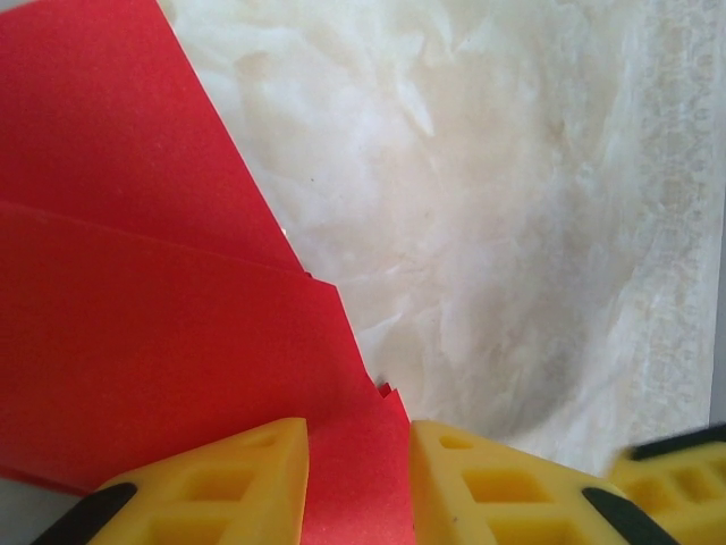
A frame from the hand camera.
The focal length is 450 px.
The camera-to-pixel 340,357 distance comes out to 98 millimetres.
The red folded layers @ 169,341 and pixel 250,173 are 34 millimetres apart.
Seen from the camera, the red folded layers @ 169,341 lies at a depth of 72 millimetres.
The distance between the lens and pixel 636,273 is 257 millimetres.
